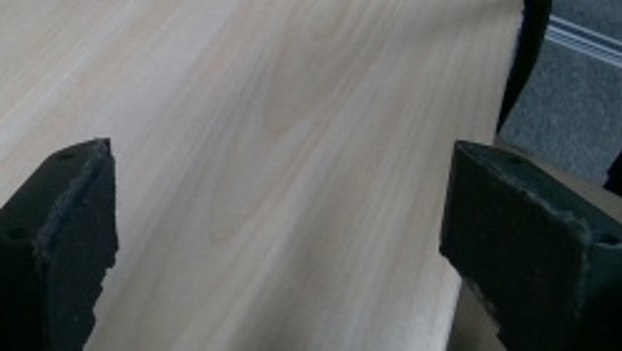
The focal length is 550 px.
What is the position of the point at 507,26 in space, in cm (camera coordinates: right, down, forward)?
(8.1, -6.3, 23.7)

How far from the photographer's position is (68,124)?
166mm

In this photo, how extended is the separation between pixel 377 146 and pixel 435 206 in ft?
0.09

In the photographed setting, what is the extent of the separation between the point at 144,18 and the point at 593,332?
6.89 inches

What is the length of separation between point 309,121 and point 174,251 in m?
0.07

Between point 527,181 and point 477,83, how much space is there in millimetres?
134

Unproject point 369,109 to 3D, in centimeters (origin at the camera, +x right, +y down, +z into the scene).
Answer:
(2.0, -2.4, 19.7)

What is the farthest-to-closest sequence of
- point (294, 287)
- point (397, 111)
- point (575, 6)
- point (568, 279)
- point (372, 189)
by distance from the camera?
point (575, 6) > point (397, 111) > point (372, 189) > point (294, 287) > point (568, 279)

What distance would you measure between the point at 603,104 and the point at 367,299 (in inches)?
46.84

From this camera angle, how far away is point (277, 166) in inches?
6.88

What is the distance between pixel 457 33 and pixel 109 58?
138 millimetres

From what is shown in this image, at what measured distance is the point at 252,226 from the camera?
0.16m

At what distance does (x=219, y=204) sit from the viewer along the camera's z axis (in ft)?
0.54

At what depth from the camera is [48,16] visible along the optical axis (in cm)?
18.8

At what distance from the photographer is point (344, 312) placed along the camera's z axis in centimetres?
15.5

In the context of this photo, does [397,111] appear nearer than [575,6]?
Yes

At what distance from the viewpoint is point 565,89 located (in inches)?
46.73

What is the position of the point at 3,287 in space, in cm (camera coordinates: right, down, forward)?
(-3.8, 1.4, 6.4)

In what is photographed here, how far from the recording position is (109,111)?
0.563 feet

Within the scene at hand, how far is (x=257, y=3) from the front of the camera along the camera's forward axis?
0.21m

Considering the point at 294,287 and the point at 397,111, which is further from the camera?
the point at 397,111

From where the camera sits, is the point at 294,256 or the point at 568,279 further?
the point at 294,256

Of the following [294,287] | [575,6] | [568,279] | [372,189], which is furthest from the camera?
[575,6]
